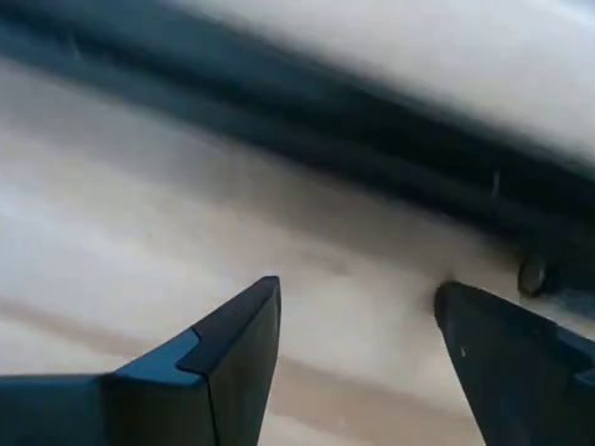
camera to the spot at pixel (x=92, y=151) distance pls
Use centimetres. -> 10.5
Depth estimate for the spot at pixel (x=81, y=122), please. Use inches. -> 4.0
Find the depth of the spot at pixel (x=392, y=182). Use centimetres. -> 9.0
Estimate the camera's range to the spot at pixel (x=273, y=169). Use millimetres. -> 97
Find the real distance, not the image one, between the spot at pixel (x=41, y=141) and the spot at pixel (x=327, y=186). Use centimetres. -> 7.5
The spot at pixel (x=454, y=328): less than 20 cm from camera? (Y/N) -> Y.
